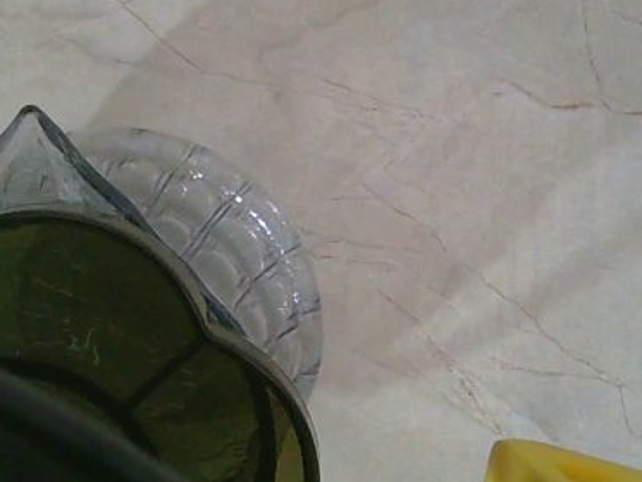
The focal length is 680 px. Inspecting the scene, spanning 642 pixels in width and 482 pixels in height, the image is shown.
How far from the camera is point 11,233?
0.09 m

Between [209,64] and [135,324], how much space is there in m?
0.12

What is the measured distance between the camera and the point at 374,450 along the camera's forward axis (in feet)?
0.71

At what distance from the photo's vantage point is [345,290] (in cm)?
20.9

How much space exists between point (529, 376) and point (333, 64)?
4.50 inches

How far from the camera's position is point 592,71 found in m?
0.21

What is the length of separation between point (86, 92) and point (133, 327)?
0.384ft

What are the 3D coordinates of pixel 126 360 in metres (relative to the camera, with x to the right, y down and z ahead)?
(-0.029, 0.018, 0.099)

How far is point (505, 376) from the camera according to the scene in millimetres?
219

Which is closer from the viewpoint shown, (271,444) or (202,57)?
(271,444)

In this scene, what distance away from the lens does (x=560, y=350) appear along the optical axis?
221 millimetres

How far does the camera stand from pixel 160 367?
0.10 metres

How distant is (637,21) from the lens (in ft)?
0.70

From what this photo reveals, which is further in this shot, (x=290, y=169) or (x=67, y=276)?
(x=290, y=169)

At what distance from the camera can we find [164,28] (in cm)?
19.3

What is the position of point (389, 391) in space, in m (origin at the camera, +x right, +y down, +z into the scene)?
(0.021, 0.047, 0.215)

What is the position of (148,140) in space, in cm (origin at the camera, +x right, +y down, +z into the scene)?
(-5.1, -3.0, 19.5)

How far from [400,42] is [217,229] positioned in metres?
0.08

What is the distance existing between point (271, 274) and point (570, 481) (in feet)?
0.42

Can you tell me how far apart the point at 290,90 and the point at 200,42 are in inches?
1.18

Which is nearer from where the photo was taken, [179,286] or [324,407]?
[179,286]
